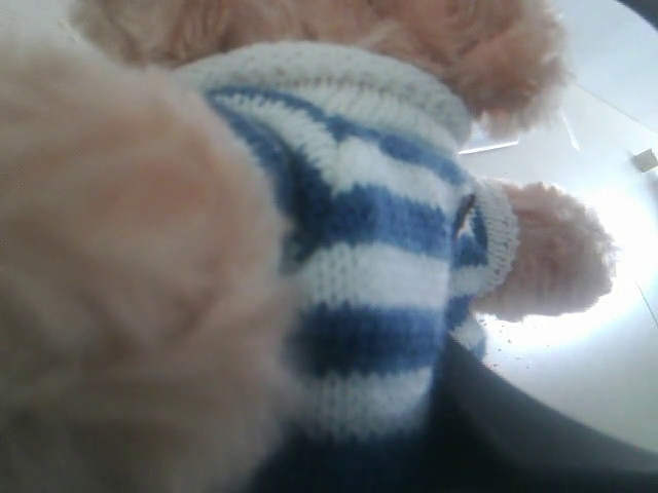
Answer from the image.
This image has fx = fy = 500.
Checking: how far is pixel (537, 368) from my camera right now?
~54 cm.

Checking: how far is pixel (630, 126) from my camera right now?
~138 cm.

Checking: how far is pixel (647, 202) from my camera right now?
~111 cm.

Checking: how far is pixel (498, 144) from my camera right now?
~69 cm.

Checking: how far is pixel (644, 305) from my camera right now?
~81 cm.

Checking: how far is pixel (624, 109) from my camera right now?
~139 cm.

